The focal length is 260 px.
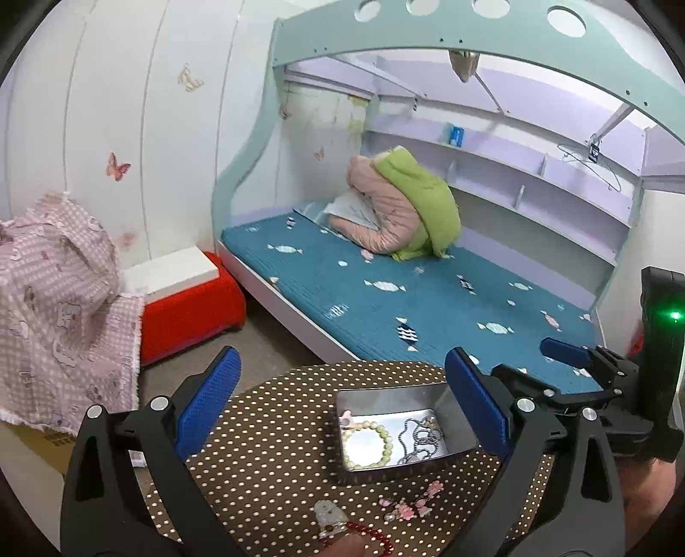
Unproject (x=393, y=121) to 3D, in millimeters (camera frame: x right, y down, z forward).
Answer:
(363, -1104, 1631)

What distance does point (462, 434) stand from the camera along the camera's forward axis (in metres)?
0.233

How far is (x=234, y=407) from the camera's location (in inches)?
11.00

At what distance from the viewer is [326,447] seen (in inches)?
10.09

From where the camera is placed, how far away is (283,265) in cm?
112.3

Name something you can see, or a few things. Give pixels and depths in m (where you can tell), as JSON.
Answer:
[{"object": "silver chain", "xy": [421, 439]}, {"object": "red bead string", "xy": [376, 536]}, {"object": "pale bead bracelet", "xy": [367, 446]}, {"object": "blue bed", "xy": [385, 300], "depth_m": 1.013}, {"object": "small pink charm", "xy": [346, 418]}, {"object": "whitish pendant", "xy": [330, 514]}]

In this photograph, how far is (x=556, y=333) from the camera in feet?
2.980

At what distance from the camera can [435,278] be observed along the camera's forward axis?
3.989ft

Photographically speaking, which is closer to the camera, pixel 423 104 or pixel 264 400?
pixel 264 400

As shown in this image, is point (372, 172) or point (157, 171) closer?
point (157, 171)

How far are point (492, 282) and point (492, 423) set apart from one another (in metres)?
1.423

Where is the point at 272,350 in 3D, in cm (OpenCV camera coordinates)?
(-34.8, 37.2, 123.8)

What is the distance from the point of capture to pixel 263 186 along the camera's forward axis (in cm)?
141.4

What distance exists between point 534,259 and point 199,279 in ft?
5.946

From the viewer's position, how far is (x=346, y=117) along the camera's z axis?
5.188 ft

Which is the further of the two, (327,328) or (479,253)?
(479,253)

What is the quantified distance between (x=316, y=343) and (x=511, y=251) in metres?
1.290

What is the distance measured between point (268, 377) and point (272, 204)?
991mm
